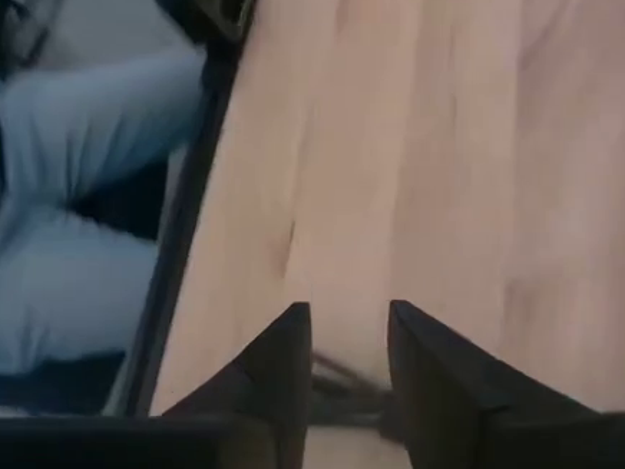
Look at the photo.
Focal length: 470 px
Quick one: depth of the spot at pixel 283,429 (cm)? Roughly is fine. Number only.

6

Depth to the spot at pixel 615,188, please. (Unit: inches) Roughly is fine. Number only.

7

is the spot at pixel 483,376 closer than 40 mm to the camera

No.

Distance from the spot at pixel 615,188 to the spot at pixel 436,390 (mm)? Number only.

135

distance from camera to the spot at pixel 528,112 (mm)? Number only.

191

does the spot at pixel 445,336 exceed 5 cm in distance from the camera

Yes.

